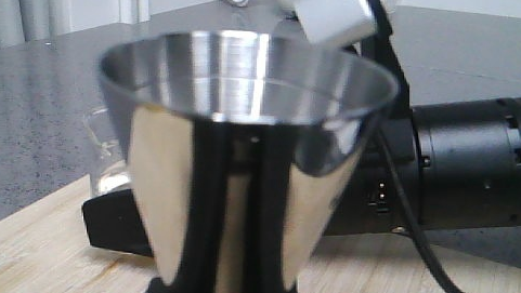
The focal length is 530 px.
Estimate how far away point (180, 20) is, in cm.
90.4
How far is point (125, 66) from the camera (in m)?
0.09
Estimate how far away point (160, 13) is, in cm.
94.7
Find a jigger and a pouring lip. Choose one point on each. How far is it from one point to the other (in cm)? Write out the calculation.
Jigger: pixel (242, 128), depth ≈ 6.3 cm
Pouring lip: pixel (223, 118), depth ≈ 6.3 cm
Gap across the image ≈ 0.2 cm
Depth gap = 6.3 - 6.3 = 0.0 cm
Total distance = √(gap across the image² + depth gap²) = √(0.2² + 0.0²) = 0.2 cm
